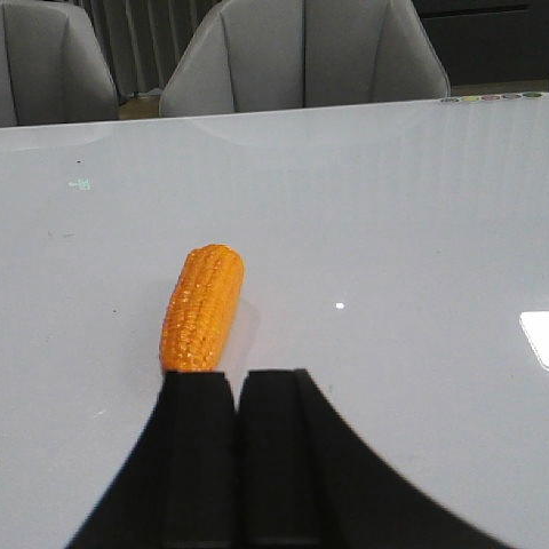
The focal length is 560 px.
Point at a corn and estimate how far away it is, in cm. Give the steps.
Location: (201, 309)
Endpoints: (171, 301), (232, 318)
Span in the image = √((232 − 171)² + (318 − 301)²) = 63 px
Real span ≈ 4.4 cm
Depth = focal length × real span ÷ span in the image = 560 × 4.4 ÷ 63 = 39.1 cm
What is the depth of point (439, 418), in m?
0.322
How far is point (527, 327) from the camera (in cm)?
38.2
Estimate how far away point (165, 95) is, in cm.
96.9
